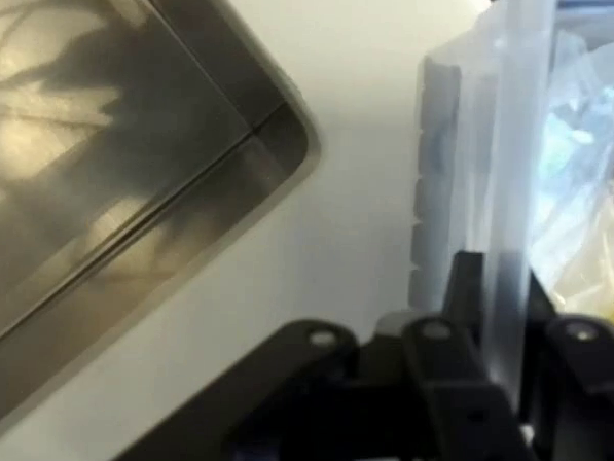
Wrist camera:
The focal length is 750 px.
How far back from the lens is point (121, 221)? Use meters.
around 0.432 meters
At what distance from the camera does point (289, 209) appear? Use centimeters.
around 28.4 centimeters
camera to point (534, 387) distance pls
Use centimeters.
around 13.4 centimeters
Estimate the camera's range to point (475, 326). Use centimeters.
around 13.6 centimeters
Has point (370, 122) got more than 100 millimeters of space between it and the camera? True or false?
true
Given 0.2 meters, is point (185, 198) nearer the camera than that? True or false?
false
